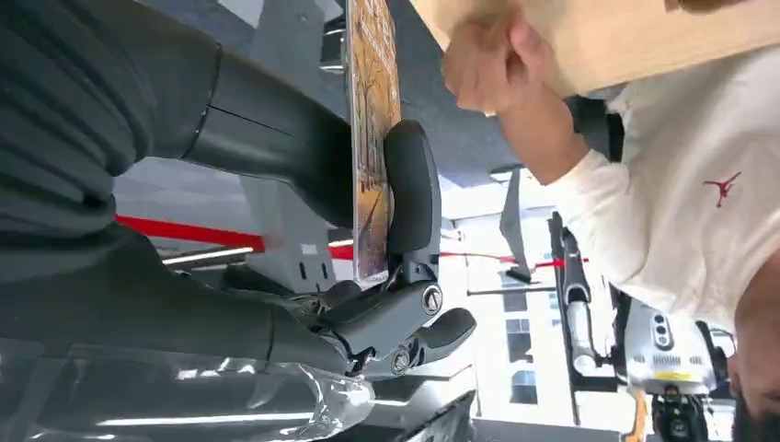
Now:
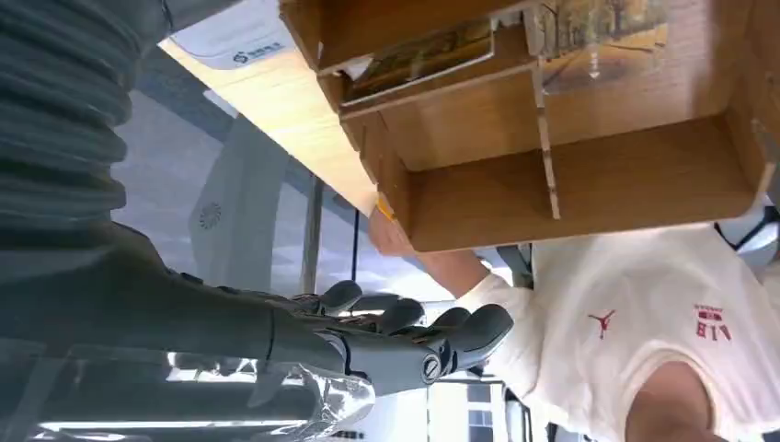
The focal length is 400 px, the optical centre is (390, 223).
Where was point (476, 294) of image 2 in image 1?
[576, 176]
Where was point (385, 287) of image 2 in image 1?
hidden
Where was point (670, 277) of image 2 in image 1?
out of view
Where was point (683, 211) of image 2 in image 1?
out of view
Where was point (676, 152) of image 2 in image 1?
out of view
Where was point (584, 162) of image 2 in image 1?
out of view
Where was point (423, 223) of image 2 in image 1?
out of view
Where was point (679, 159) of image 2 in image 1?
out of view
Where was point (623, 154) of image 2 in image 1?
out of view
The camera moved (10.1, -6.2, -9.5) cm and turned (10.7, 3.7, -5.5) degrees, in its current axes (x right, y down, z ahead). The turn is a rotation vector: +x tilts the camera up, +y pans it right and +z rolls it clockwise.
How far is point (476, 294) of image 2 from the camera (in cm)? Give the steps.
Same point in image 1: (576, 176)
Lens distortion: small
With the camera's turn undone = (576, 176) rotated by (-10.7, -3.7, 5.5) degrees = (545, 267)
Disparity in x = 545 − 476 = 69 px
Pixels from centre = 545 − 390 = 155 px
Depth = (focal length × move right − pixels from centre × move ahead) / disparity = (400 × 10.1 − 155 × (-9.5)) / 69 = (4040 − (-1472.5)) / 69 = 5512.5 / 69 = 79.9 cm
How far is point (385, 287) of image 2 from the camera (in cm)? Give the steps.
Same point in image 1: hidden, so can't triangulate
Depth by eye ≈ 514.7 cm
